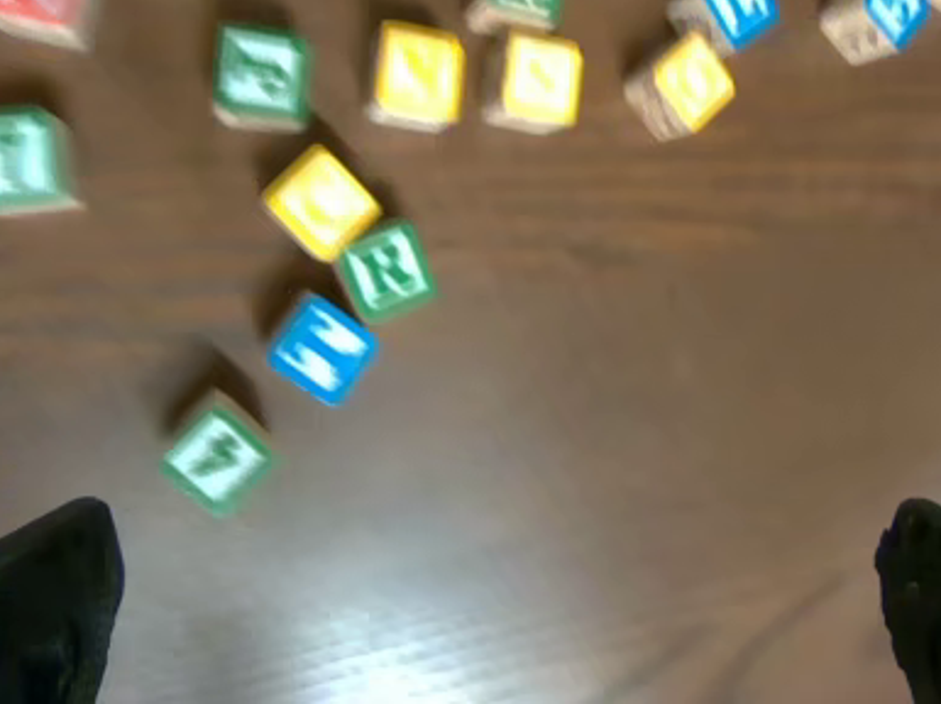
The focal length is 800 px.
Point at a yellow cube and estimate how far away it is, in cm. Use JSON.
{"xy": [321, 204], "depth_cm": 29.0}
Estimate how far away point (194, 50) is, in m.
0.30
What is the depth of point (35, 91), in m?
0.29
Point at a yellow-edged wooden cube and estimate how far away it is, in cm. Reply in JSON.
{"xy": [419, 77], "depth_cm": 30.0}
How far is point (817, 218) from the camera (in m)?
0.39
